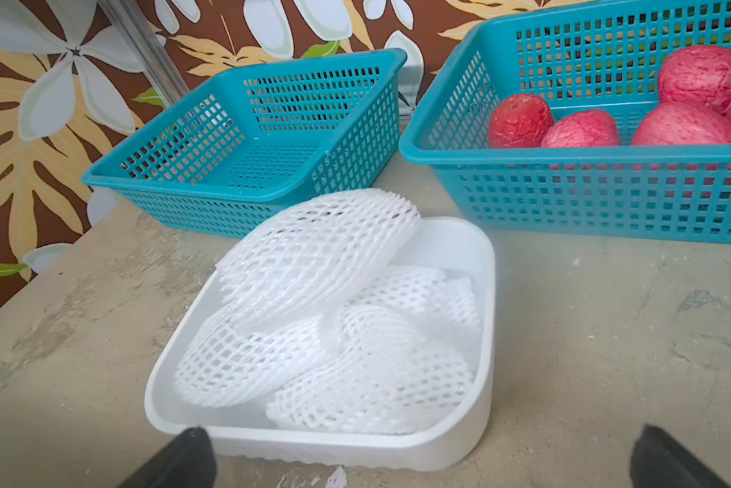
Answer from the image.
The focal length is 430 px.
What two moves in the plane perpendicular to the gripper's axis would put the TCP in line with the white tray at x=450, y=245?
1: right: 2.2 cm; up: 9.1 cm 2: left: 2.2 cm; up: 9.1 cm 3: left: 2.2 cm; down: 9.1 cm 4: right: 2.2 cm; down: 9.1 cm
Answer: 4
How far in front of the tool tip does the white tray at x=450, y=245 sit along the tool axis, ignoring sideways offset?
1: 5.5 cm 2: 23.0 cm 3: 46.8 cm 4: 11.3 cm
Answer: 2
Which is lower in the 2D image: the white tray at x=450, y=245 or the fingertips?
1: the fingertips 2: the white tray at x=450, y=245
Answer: 1
